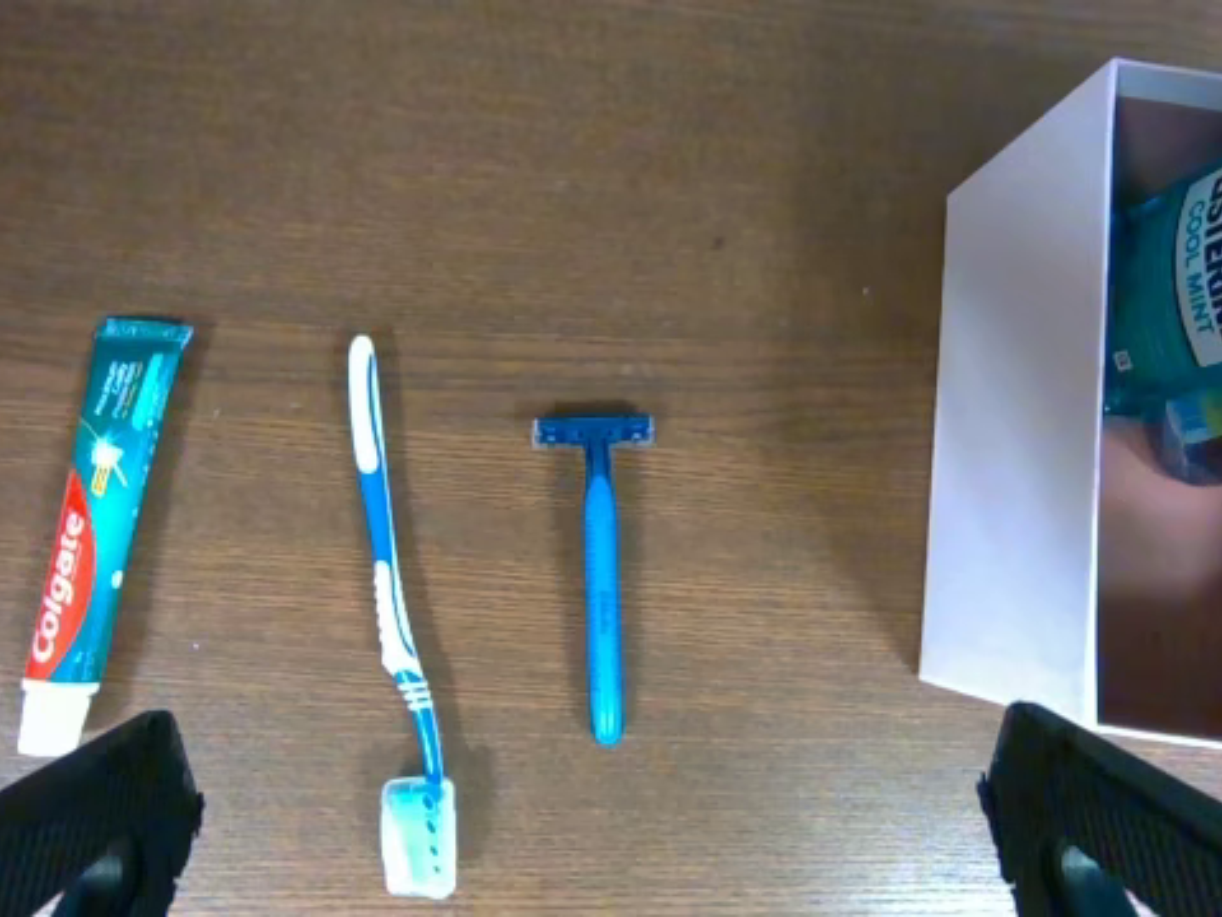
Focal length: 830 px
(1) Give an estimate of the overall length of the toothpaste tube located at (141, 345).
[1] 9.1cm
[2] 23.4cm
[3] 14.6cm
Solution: 3
